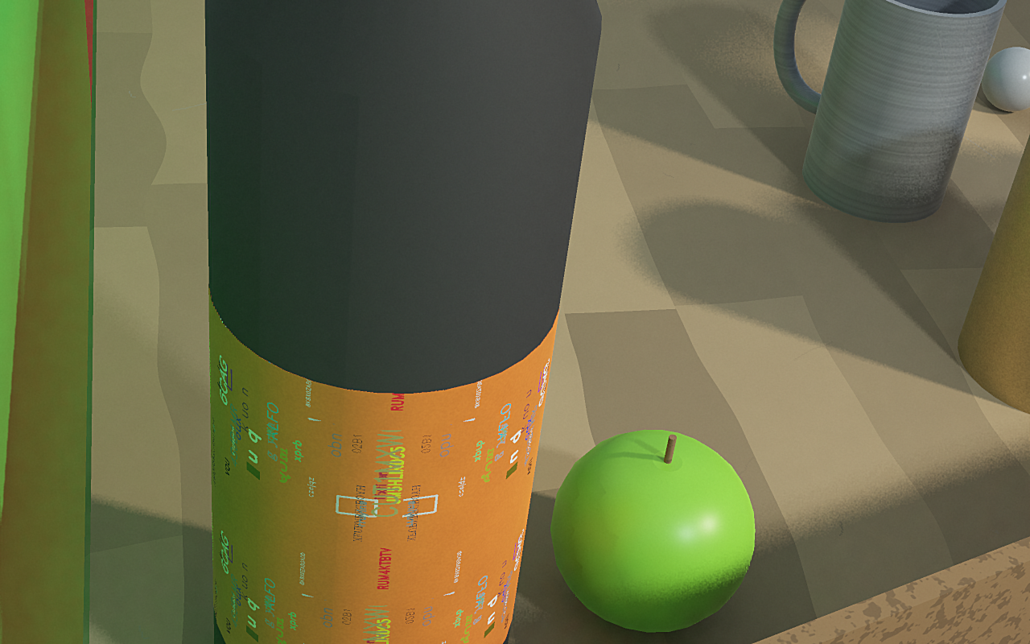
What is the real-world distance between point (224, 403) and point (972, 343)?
0.360 metres

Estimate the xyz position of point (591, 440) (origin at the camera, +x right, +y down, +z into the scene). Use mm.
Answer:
(29, 44, 600)

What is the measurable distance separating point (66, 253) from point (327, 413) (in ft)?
2.334

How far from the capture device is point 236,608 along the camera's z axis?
1.440 ft

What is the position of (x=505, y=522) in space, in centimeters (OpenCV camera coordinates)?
(-0.2, 5.3, 42.3)

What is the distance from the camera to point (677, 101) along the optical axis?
0.808 m

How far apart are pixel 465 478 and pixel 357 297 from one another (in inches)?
2.55

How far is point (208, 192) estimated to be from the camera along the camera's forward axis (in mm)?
377

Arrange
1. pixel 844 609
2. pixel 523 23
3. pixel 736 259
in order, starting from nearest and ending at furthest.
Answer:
pixel 523 23 < pixel 844 609 < pixel 736 259

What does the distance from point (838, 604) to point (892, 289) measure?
0.636 ft

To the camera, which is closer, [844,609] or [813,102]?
[844,609]

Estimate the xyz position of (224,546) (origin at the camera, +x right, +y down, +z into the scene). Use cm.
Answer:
(-7.8, 6.0, 43.2)

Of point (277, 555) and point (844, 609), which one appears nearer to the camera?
point (844, 609)

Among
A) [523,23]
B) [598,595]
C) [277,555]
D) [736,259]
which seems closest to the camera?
[523,23]

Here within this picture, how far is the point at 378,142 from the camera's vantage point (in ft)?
1.084

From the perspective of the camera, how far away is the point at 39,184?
82.4 centimetres

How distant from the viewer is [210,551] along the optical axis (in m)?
0.537

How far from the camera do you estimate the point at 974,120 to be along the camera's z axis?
825 millimetres

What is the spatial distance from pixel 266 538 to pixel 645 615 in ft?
0.465

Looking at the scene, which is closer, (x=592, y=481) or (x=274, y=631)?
(x=274, y=631)

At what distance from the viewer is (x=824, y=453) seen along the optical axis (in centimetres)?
60.8

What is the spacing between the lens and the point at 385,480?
389mm

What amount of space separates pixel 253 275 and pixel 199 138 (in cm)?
38.6
